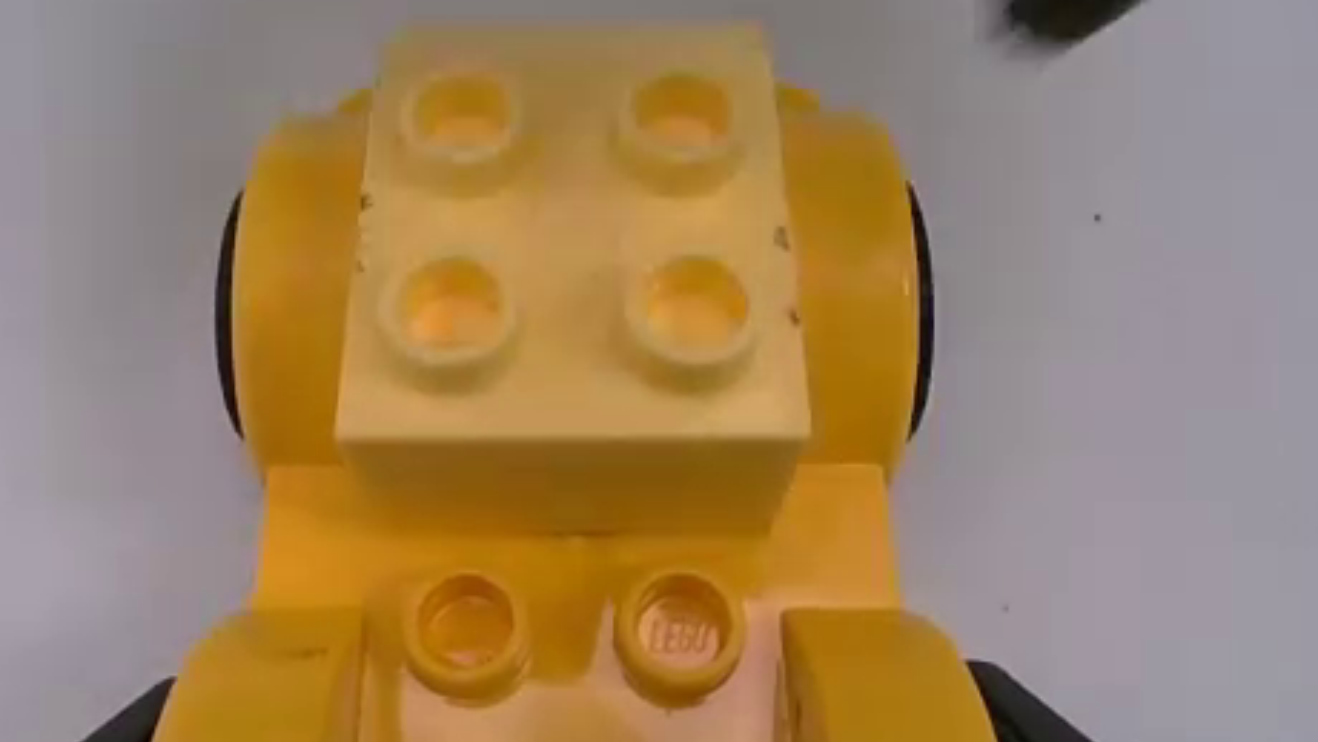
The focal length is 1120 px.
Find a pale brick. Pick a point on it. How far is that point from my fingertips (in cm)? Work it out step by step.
Where the fingertips would meet: pixel (574, 734), depth ≈ 9.5 cm
Pale brick: pixel (574, 345), depth ≈ 7.6 cm
Forward = object depth - fingertip depth = 7.6 - 9.5 = -1.9 cm
Right of the fingertips ≈ 0.0 cm
Down from the fingertips ≈ -3.3 cm
Total distance = √(forward² + right² + down²) = √((-1.9)² + 0.0² + (-3.3)²) = 3.8 cm
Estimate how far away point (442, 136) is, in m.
0.085
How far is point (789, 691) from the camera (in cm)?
8.2
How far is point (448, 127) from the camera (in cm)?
8.6
